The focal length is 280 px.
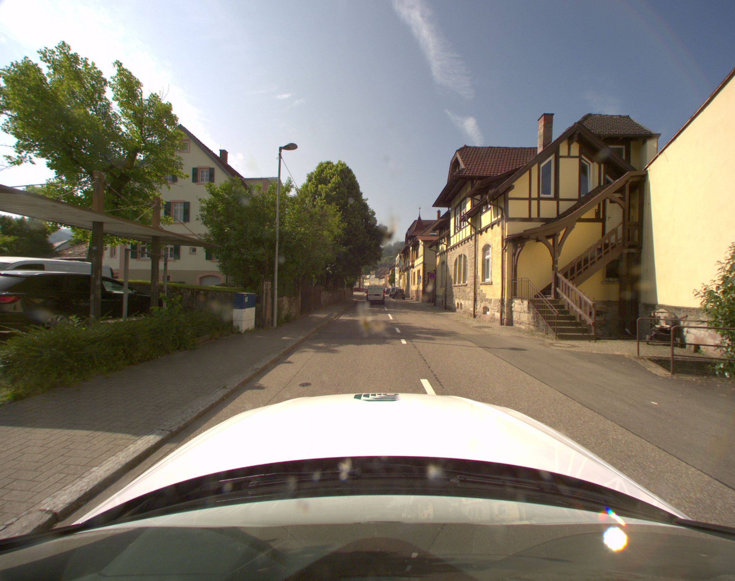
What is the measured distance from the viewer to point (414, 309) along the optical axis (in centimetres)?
2085

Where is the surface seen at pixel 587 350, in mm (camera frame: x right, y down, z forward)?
(5607, 1576, 7173)

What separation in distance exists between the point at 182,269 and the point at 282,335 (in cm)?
2019

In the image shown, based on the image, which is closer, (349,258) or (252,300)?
(252,300)

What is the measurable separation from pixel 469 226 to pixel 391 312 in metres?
6.90

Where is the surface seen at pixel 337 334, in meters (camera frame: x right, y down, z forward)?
(-1.17, 1.50, 9.11)

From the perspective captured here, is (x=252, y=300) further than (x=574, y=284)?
No

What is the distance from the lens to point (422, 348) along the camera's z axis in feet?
22.8

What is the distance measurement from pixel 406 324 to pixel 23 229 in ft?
190

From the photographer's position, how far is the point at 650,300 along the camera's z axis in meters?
9.93

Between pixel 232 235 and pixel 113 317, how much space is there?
4.58 metres

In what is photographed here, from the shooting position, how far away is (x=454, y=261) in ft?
65.2

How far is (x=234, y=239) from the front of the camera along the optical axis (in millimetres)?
9522

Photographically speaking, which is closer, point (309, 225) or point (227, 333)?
point (227, 333)

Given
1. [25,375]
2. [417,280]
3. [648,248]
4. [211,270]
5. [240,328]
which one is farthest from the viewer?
[417,280]

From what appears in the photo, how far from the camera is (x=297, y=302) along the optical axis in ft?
41.7

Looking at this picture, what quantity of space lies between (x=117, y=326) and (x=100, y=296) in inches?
73.0

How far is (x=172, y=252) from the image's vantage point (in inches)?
908

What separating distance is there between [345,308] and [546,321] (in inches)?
511

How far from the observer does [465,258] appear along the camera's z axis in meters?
17.8

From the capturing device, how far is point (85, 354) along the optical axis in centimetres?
410

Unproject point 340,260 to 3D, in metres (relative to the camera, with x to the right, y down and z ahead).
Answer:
(-2.80, -2.40, 23.88)

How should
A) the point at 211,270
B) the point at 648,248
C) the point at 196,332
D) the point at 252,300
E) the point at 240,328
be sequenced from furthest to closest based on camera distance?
1. the point at 211,270
2. the point at 648,248
3. the point at 252,300
4. the point at 240,328
5. the point at 196,332
